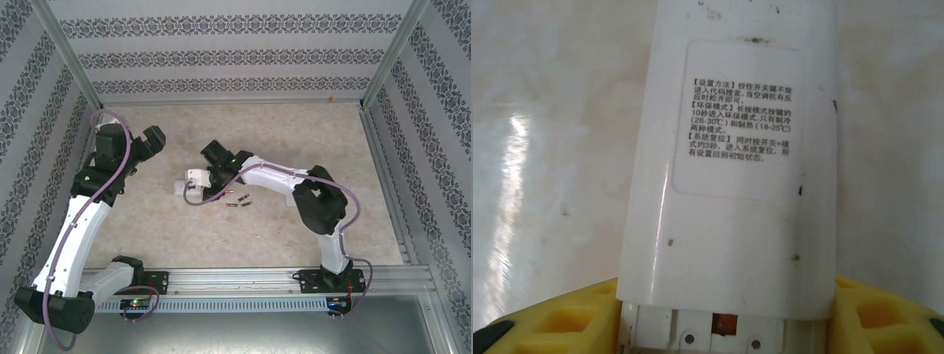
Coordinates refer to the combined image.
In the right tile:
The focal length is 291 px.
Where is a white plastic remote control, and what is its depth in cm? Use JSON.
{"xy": [731, 221], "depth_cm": 7.0}
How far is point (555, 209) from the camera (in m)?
0.149
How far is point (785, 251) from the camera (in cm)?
6.9
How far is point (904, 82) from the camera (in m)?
0.190
